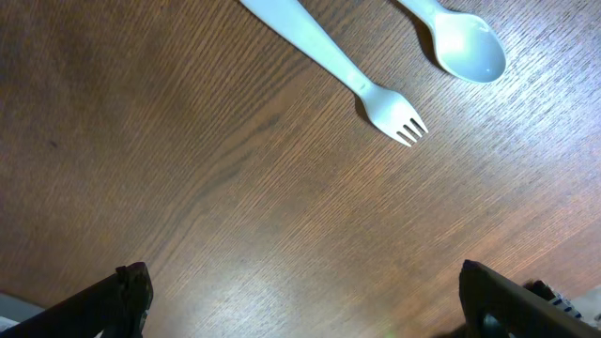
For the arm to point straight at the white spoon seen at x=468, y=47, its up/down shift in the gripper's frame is 6.2cm up.
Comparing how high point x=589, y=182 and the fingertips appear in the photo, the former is higher.
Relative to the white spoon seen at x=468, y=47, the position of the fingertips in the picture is lower.
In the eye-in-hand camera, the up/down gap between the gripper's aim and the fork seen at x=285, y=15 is 7.9cm up.
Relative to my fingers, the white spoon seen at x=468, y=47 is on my right.
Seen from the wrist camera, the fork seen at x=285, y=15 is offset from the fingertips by 0.8cm left.
